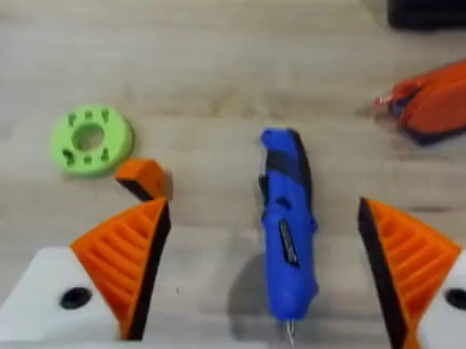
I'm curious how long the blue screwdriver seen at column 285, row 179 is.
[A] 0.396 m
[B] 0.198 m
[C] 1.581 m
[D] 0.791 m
[B]
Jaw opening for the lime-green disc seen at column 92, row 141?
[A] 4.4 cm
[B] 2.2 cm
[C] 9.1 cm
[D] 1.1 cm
[C]
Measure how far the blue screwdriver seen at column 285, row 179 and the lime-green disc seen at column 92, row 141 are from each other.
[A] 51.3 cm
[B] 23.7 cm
[B]
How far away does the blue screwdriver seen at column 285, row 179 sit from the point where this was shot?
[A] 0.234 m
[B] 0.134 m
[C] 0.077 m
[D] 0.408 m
[D]
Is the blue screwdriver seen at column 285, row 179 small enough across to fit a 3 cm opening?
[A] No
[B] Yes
[A]
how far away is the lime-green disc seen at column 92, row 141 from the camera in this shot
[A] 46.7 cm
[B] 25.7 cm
[A]
